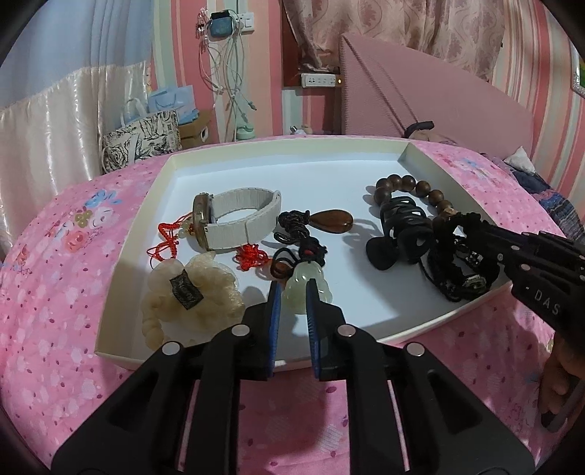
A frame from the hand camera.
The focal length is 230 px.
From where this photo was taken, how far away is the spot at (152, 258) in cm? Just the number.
16.5
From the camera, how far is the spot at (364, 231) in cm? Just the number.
19.5
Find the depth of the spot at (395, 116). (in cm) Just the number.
83.1
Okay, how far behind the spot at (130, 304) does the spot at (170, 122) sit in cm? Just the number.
38.7
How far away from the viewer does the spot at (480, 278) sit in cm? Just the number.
12.9
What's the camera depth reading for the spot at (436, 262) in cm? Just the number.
15.6
